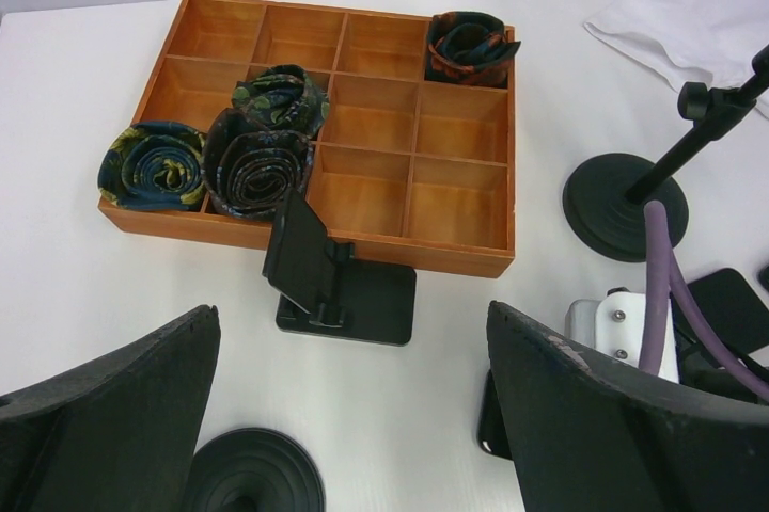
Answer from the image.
What's the forward offset of the low stand at (320, 276) from the fingertips along the tool axis, in millimeters?
About 126 millimetres.
Distance from the jaw tips to the dark phone at (490, 432) along the approach axis, in millimeters?
About 40 millimetres.
Would you say the low stand at (320, 276) is left or right of the gripper?
Left.
sideways offset the dark phone at (490, 432) vs gripper
(in millimeters)
105 millimetres to the right.
